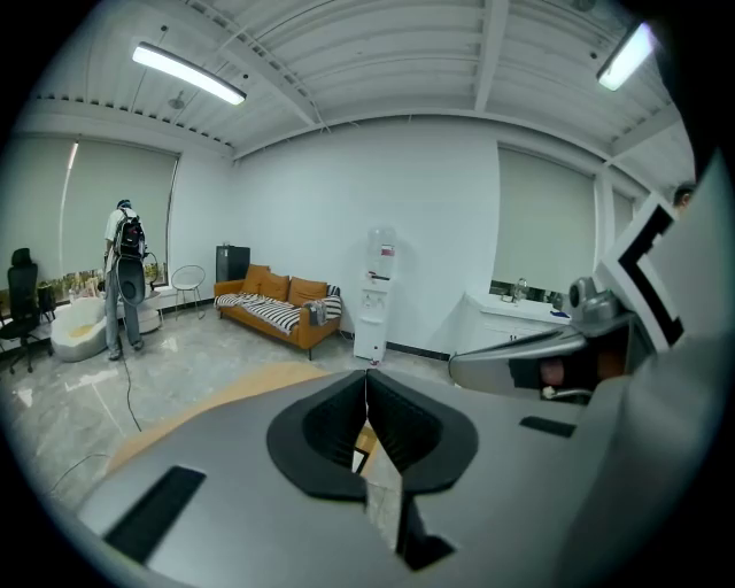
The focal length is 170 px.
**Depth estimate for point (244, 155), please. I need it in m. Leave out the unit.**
2.07

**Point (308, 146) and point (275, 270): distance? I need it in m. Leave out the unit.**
1.73

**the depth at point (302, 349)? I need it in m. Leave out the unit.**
1.68

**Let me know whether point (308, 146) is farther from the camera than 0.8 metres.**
yes

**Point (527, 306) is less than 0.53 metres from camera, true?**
no

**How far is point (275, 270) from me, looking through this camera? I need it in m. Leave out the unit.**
2.24

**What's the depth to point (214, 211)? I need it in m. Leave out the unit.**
2.15

